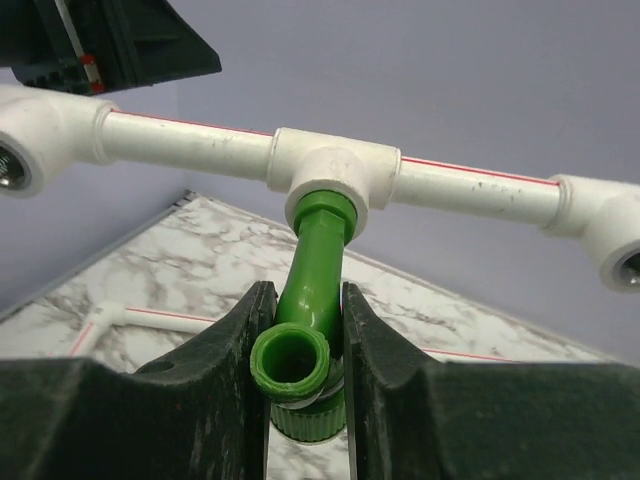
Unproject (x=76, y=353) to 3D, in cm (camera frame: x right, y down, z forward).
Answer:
(-31.1, 13.9, 48.8)

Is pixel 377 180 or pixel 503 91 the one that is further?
pixel 503 91

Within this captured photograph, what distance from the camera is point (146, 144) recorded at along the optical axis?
191 millimetres

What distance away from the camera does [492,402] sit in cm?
3.2

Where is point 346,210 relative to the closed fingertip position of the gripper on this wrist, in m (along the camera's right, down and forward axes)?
(0.015, -0.033, 0.013)

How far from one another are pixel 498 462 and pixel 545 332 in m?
0.750

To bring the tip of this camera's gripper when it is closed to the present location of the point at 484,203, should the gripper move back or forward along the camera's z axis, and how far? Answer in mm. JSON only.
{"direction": "forward", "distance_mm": 44}

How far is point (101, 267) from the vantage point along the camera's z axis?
644 mm

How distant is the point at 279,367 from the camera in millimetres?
106

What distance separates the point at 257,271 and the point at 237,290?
5.7cm

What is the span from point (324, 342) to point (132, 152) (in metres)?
0.149

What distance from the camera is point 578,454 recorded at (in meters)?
0.029

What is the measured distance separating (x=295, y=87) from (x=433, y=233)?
338 millimetres

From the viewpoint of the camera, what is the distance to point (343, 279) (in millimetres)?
703

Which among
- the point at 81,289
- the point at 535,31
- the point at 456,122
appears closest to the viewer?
the point at 535,31

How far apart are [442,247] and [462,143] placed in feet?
0.620

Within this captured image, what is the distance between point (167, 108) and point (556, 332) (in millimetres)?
818

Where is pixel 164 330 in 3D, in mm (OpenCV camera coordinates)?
(-229, 126, 563)

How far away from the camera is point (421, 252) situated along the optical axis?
710 mm

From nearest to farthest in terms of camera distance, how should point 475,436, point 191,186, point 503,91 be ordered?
point 475,436 → point 503,91 → point 191,186

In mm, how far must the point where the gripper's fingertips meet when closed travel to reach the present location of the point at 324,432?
50

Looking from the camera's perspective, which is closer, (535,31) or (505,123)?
(535,31)

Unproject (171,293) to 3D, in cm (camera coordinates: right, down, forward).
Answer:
(-24.1, 8.0, 62.0)

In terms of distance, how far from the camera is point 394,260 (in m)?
0.747

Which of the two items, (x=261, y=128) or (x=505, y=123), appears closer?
(x=505, y=123)

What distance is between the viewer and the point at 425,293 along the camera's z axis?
704 mm

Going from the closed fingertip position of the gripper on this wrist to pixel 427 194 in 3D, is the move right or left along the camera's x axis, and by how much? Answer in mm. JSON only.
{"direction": "right", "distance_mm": 57}
